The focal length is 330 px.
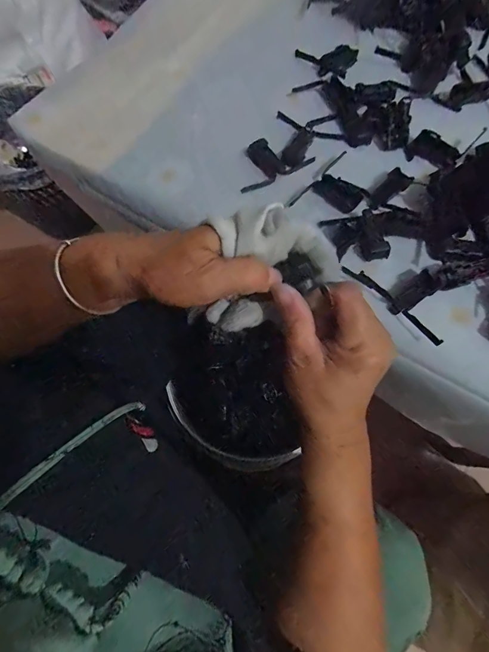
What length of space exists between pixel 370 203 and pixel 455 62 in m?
0.215

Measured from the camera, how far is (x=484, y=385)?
28.4cm

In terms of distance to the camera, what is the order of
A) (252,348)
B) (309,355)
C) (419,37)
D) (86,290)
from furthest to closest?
1. (252,348)
2. (419,37)
3. (86,290)
4. (309,355)

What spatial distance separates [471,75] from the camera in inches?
14.61

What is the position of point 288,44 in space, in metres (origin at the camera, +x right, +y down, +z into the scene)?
(0.053, -0.343, 0.406)

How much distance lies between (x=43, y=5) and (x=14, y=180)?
0.371 meters

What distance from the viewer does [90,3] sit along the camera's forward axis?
1.149 meters

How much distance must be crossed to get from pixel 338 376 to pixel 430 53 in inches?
16.18

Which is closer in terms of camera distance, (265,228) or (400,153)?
(265,228)

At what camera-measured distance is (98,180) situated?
0.343 metres

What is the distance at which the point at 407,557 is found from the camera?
1.127ft

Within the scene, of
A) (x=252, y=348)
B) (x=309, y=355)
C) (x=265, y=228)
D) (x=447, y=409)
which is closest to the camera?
(x=265, y=228)

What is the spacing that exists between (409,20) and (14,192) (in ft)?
2.630

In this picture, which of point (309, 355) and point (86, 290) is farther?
point (86, 290)

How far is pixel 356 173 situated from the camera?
34.2cm

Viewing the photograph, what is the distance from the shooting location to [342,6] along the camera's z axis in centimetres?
41.9

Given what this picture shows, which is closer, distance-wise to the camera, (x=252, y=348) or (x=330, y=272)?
(x=330, y=272)

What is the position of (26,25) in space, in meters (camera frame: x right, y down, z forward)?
(-0.471, -0.649, 0.722)

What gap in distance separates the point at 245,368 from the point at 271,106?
1.215 feet

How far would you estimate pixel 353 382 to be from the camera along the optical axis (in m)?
0.208

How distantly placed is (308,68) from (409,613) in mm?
577

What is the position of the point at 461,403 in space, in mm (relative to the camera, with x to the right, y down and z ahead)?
(193, 69, 297)

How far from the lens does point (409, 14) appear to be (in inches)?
15.53
